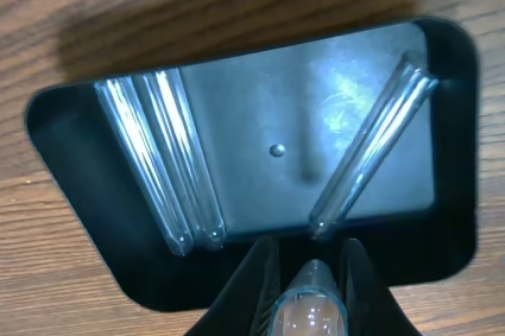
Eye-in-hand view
From this photo, how wide is the diagonal tube? Roughly is fine.
Just about 19 mm.
How far is the diagonal tube from where the picture was taken? Roughly is fine.
The camera is 202 mm from the diagonal tube.
